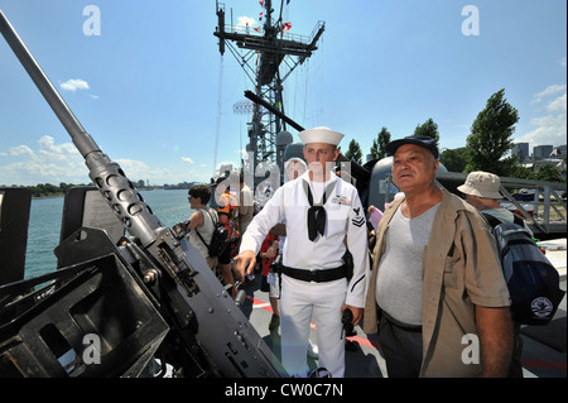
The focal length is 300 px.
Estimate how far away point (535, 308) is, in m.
1.289
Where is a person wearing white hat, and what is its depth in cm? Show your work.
Location: (316, 254)
Opposite edges: (303, 375), (316, 128)
Span in the image = √((316 - 303)² + (375 - 128)²) = 247 px
Real span ≈ 136.3 cm
Depth = focal length × real span / span in the image = 300 × 136.3 / 247 = 165.5 cm
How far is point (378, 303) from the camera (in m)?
1.407
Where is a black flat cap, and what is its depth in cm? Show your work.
Location: (415, 142)
Opposite edges: (386, 144), (437, 147)
Span in the image = √((437 - 386)² + (147 - 144)²) = 51 px
Real span ≈ 22.3 cm
Depth = focal length × real span / span in the image = 300 × 22.3 / 51 = 131.2 cm
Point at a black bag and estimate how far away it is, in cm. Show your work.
Location: (528, 276)
Opposite edges: (506, 222), (545, 324)
Span in the image = √((545 - 506)² + (324 - 222)²) = 109 px
Real span ≈ 47.3 cm
Depth = focal length × real span / span in the image = 300 × 47.3 / 109 = 130.2 cm
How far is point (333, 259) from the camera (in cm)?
161.3
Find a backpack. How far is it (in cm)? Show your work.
Location: (216, 239)
Opposite edges: (207, 210), (216, 257)
Span in the image = √((216 - 207)² + (257 - 210)²) = 48 px
Real span ≈ 42.4 cm
Depth = focal length × real span / span in the image = 300 × 42.4 / 48 = 265.0 cm
